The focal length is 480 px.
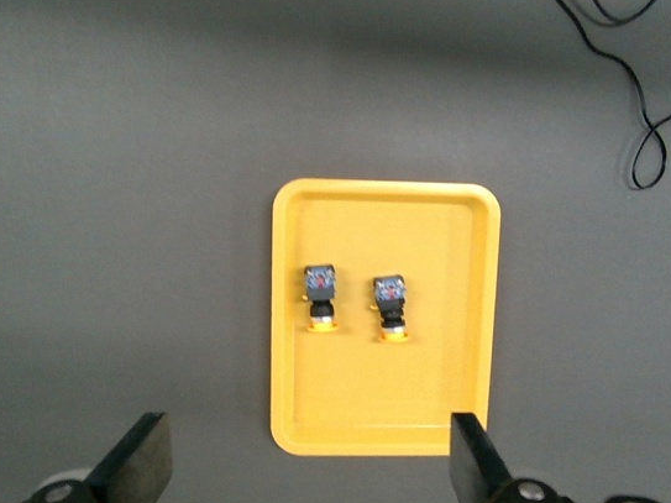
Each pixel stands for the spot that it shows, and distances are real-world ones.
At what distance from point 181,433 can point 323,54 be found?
497mm

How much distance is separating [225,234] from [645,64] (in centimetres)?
54.6

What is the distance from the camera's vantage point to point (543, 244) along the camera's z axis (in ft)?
1.948

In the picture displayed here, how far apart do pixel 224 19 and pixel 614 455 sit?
0.738 metres

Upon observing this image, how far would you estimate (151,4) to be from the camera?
55.0 cm

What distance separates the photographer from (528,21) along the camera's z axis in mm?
568

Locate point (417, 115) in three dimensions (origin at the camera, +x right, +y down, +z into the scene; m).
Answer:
(0.097, -0.162, 0.573)

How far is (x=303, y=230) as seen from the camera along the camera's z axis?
576 millimetres

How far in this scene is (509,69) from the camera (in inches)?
22.54

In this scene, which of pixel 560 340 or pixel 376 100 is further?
pixel 560 340

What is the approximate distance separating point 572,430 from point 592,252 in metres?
0.235

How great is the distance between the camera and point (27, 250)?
571mm

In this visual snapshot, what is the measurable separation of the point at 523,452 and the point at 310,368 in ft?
0.991

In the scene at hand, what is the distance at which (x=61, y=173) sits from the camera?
56.4cm

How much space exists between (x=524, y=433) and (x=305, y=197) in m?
0.415

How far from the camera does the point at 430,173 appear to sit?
22.84 inches

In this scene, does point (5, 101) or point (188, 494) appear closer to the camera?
point (5, 101)

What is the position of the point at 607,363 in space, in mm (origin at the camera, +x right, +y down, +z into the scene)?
(351, 145, 612)

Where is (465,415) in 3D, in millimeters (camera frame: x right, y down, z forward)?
(39, 50, 144)

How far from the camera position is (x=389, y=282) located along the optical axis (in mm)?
559

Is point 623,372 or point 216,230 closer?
point 216,230
